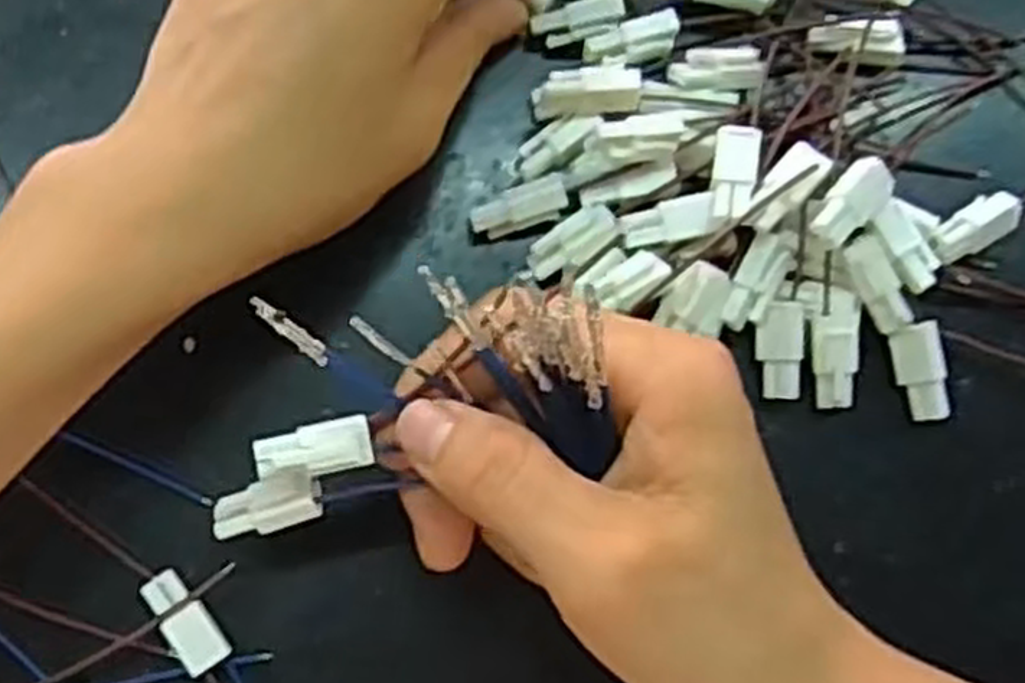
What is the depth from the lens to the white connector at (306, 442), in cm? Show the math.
Edge pixels: (254, 464), (372, 439)
True size across the view ≈ 2.6 cm
Apparent size = √((372 − 254)² + (464 − 439)²) = 121 px
Focal length ≈ 1130 px
Depth = focal length × true size ÷ apparent size = 1130 × 2.6 ÷ 121 = 24.3 cm
